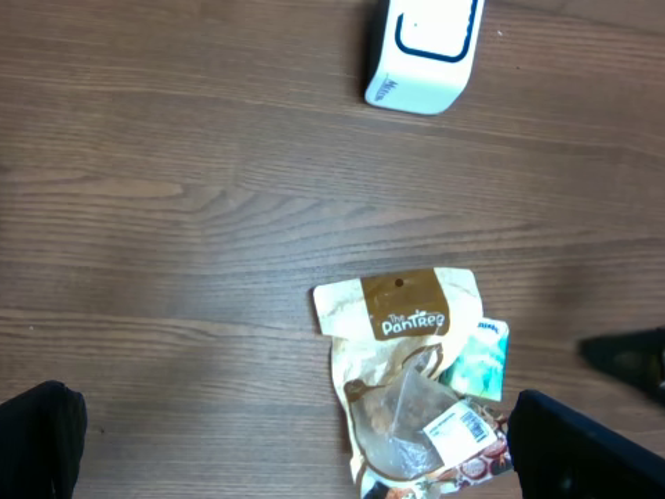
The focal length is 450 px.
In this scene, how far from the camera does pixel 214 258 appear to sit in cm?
40.6

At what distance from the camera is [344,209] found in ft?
1.465

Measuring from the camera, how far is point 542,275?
0.496 meters

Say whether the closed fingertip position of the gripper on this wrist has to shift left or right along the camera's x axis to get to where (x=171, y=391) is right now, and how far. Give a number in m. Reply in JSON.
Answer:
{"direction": "left", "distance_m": 0.131}

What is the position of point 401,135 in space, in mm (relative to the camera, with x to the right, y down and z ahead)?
(70, -118, 476)

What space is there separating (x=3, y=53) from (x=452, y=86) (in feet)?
1.361

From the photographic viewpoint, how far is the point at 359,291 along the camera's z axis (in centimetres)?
41.4

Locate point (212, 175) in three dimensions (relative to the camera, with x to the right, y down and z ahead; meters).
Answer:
(-0.114, -0.070, 0.417)

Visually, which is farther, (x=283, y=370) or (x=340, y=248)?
(x=340, y=248)

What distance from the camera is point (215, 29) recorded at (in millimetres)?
438

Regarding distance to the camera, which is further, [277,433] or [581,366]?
[581,366]

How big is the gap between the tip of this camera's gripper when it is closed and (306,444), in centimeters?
34.2

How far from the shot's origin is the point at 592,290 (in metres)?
0.510

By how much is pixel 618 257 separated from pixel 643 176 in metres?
0.106

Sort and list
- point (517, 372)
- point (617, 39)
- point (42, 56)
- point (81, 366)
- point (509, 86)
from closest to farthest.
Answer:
point (81, 366) < point (42, 56) < point (517, 372) < point (509, 86) < point (617, 39)

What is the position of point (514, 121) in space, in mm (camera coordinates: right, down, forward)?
(199, -141, 515)

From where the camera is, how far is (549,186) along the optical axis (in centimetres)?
51.5

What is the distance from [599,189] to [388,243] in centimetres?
26.4

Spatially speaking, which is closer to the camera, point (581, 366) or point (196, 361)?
point (196, 361)

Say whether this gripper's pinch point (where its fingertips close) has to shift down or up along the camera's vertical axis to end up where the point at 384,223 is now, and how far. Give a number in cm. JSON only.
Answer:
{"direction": "up", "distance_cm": 6.0}

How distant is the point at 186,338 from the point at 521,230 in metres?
0.361

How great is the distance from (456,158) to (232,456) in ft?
1.206

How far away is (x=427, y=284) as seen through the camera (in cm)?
41.6

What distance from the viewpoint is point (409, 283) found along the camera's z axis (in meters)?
0.416

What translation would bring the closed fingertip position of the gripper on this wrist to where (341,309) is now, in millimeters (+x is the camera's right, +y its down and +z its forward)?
(17, 21, 316)

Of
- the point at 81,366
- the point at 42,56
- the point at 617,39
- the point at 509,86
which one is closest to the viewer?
the point at 81,366

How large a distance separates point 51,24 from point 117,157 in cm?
14.3
